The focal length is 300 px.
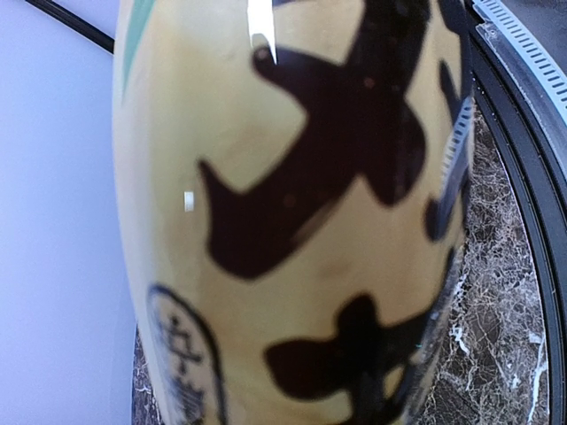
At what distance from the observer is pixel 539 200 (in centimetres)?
21.5

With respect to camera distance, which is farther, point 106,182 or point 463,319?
point 106,182

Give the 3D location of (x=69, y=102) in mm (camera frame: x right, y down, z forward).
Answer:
(-530, -285, 619)

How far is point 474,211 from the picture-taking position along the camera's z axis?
26.0cm

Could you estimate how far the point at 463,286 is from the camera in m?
0.244

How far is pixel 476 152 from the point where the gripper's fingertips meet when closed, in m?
0.306

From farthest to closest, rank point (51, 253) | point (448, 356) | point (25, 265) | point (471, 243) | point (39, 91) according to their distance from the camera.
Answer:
point (39, 91) > point (51, 253) > point (25, 265) > point (471, 243) > point (448, 356)

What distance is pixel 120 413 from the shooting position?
0.512 meters

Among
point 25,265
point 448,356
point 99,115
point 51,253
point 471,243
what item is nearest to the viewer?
point 448,356

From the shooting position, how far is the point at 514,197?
0.771 ft

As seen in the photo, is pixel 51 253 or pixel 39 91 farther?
pixel 39 91

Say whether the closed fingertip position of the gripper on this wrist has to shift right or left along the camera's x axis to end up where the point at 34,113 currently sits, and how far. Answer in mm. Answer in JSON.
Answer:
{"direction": "left", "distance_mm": 578}

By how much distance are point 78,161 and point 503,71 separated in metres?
0.829

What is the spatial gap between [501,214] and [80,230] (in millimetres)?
744

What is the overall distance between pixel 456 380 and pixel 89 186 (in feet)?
2.512

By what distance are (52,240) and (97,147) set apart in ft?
0.867

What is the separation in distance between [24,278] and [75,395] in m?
0.262

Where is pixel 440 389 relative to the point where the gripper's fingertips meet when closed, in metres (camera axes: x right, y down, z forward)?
(0.149, 0.108, 0.127)

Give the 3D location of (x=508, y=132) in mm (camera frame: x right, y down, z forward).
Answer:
(252, -88, 254)

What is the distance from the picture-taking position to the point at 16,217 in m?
0.469

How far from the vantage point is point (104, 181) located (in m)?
0.663

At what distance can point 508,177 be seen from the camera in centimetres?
24.4

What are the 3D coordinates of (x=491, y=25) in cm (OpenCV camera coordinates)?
(30.1, -26.3, 29.3)

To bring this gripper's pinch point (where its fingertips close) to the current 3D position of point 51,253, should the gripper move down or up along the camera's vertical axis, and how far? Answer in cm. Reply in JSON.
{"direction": "down", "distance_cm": 3.1}

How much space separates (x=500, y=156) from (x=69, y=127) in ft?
2.754

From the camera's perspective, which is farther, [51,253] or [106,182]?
[106,182]

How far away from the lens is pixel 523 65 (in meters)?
0.253
